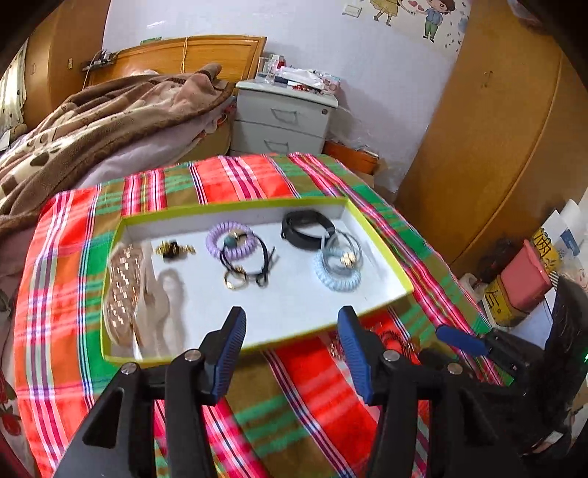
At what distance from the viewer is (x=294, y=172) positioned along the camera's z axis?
363 mm

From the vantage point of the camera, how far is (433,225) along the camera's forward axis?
0.905 metres

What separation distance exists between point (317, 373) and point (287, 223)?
0.164m

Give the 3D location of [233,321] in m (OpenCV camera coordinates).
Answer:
(-0.027, 0.033, 0.102)

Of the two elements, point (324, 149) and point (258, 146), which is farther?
point (324, 149)

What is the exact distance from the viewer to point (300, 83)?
78.5 centimetres

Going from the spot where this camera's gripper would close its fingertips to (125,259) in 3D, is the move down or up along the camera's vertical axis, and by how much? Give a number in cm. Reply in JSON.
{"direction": "up", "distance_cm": 3.0}

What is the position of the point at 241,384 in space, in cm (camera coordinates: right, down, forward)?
(-3.7, 9.8, 14.6)

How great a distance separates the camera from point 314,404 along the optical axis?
0.147 m

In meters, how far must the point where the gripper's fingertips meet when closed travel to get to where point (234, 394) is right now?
0.081

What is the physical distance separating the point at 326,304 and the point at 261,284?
0.064 meters

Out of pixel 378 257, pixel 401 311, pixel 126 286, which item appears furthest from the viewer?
pixel 378 257

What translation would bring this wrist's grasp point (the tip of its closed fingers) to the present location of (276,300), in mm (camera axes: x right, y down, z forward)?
(-12, 8, 71)

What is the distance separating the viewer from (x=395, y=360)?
7.2 cm

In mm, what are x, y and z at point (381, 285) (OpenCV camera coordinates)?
(104, 37, 243)

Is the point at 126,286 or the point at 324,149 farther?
the point at 324,149

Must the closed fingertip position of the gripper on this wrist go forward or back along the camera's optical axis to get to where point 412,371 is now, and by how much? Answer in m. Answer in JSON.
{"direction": "back", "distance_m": 0.064}

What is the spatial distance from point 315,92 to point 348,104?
16.53 inches

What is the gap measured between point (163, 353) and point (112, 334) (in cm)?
4.6

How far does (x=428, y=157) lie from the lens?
1015 mm

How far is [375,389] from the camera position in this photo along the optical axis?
0.207ft

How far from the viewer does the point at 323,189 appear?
0.353 m

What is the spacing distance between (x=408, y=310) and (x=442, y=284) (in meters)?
0.097

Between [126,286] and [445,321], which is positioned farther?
[445,321]

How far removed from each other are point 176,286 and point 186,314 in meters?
0.031

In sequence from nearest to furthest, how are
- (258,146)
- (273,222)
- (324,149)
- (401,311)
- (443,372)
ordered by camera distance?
(443,372) → (401,311) → (273,222) → (258,146) → (324,149)

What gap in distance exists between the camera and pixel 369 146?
1.209 metres
